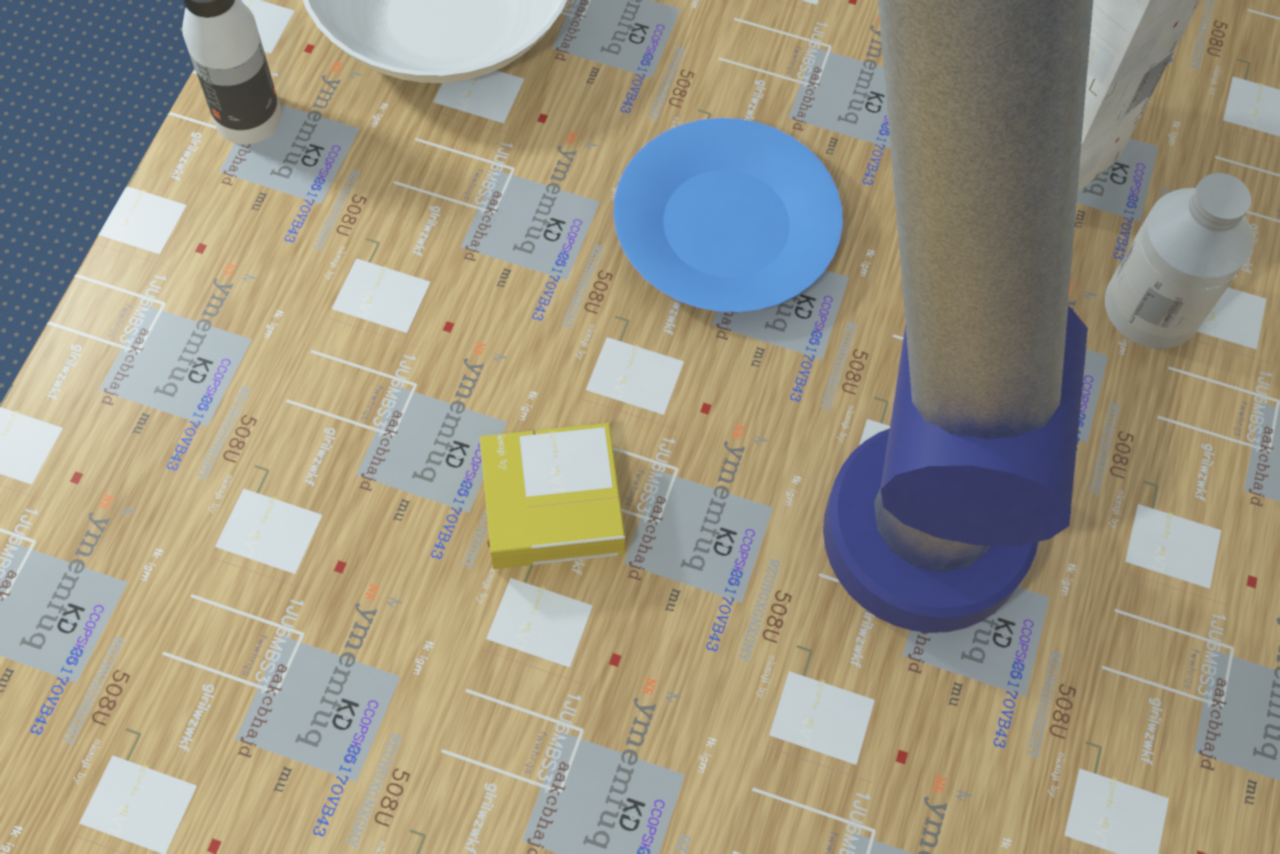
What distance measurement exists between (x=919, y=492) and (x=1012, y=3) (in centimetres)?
31.7

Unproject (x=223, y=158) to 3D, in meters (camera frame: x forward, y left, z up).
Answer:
(1.013, 0.264, 0.170)

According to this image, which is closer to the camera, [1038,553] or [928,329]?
[928,329]

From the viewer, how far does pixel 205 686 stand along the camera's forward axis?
2.841ft

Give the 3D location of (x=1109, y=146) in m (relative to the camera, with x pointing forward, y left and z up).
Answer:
(0.990, -0.291, 0.174)

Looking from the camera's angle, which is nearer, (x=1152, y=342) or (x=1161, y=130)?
(x=1152, y=342)

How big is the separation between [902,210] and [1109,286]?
42.1 cm

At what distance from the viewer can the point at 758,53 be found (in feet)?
3.481

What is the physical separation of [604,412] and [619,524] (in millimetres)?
87

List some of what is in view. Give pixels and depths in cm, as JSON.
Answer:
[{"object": "plate", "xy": [727, 214], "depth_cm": 100.1}, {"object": "box", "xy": [552, 495], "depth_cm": 89.0}]

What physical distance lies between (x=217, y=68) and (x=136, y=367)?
0.603ft

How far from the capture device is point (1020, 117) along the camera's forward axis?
1.712 feet

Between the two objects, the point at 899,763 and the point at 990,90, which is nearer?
the point at 990,90

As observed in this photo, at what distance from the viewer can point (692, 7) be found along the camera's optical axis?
1.076 m

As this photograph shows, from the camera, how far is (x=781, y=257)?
3.238 ft

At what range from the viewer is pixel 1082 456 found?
3.086ft

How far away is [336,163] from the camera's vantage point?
101.4 centimetres

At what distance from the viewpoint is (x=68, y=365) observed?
3.107 feet
